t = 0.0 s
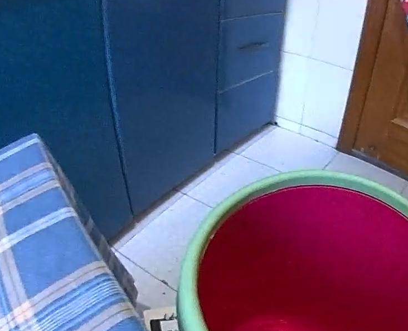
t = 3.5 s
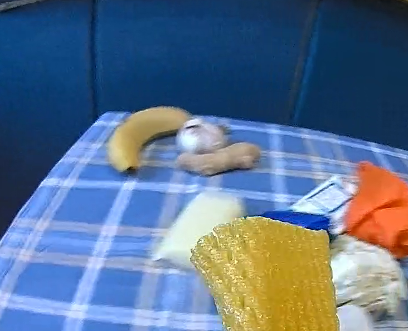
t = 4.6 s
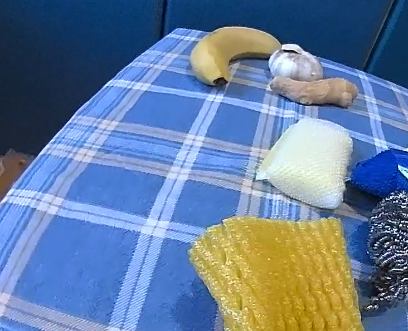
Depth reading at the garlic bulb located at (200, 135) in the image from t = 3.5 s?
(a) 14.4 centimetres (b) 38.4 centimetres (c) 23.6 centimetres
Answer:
b
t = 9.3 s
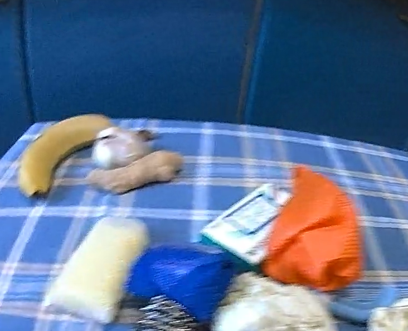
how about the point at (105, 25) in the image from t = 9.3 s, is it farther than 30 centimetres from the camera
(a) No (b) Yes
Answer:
b
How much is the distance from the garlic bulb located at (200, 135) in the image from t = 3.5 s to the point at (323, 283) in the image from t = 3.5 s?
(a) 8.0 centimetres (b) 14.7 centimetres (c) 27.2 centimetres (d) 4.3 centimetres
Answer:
c
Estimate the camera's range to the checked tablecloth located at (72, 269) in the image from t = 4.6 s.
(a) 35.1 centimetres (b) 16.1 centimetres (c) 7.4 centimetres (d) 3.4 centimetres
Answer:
b
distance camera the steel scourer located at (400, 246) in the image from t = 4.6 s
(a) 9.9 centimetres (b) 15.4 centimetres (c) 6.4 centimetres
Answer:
b
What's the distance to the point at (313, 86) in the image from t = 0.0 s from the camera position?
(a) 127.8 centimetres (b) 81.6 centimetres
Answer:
a
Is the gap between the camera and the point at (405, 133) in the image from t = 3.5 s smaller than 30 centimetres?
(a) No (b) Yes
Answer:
a
